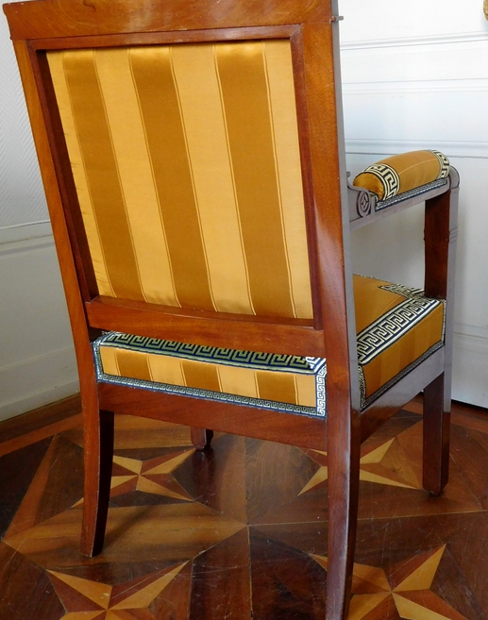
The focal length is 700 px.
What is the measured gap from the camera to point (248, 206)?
0.92 m

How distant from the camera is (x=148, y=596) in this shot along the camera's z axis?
46.4 inches

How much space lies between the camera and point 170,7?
33.2 inches

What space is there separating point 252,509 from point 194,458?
250mm

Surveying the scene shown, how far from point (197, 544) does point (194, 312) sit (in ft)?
1.65

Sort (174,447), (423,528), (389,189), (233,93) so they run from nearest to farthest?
(233,93) → (389,189) → (423,528) → (174,447)

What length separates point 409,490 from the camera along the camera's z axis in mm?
1437

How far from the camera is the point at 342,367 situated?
0.96 m

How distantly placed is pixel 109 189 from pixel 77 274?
0.17m

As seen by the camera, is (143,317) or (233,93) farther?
(143,317)

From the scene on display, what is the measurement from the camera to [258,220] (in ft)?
3.02

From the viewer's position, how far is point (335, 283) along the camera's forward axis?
92cm

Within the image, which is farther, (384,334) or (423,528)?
(423,528)

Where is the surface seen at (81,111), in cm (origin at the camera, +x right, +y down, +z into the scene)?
(-23, -28, 97)

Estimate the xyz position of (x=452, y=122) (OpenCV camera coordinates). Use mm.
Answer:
(489, -441, 1626)

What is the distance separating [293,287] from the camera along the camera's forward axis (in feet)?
3.13

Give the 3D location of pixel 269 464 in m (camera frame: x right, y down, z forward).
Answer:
(0.06, 0.35, 1.57)

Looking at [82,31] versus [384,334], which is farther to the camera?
[384,334]

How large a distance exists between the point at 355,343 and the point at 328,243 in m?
0.16

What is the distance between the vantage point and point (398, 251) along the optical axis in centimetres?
183

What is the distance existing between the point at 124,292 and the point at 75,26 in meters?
0.39

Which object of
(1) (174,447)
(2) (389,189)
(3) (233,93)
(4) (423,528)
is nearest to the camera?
(3) (233,93)

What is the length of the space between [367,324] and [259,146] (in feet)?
1.23
